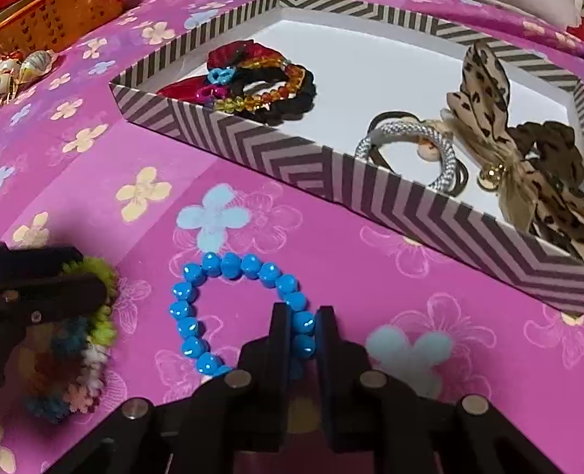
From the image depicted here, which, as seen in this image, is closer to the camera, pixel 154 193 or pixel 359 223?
pixel 359 223

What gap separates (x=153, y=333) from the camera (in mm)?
132

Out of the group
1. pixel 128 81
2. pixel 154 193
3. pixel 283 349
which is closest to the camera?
pixel 283 349

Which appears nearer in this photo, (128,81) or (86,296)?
(86,296)

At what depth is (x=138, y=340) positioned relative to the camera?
0.429 feet

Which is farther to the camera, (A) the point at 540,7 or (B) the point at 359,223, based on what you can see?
(A) the point at 540,7

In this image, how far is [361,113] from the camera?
206mm

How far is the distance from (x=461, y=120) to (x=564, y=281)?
113mm

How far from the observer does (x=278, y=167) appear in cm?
16.4

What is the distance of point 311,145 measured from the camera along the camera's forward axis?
5.38 inches

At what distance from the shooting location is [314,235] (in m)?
0.155

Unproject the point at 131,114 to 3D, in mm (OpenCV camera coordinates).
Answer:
(-118, -89, 212)

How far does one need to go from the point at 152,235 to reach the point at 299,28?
0.273 meters

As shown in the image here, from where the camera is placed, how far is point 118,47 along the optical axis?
1.103ft

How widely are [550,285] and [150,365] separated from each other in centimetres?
17.6

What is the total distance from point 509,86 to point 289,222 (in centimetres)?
15.1

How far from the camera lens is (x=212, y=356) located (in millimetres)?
122

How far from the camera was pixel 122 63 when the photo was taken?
310 millimetres

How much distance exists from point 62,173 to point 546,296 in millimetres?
312

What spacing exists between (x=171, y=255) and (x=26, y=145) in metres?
0.242

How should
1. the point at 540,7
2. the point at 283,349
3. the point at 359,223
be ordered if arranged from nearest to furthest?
the point at 283,349
the point at 359,223
the point at 540,7

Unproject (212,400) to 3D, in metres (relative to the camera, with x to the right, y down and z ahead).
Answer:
(-0.019, 0.039, 0.071)

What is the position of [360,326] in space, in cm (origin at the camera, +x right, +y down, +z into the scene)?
(2.8, 3.6, 12.9)
